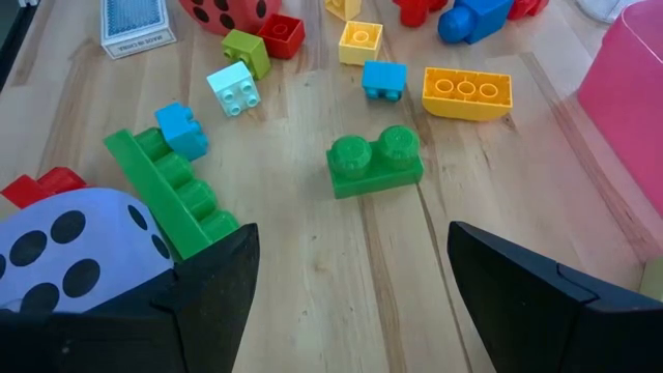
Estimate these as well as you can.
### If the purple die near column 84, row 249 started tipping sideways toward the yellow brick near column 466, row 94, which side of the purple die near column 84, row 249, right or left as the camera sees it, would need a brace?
right

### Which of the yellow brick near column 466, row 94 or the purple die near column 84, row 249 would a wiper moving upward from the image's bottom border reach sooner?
the purple die

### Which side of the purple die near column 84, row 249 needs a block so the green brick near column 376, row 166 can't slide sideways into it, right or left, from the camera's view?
right

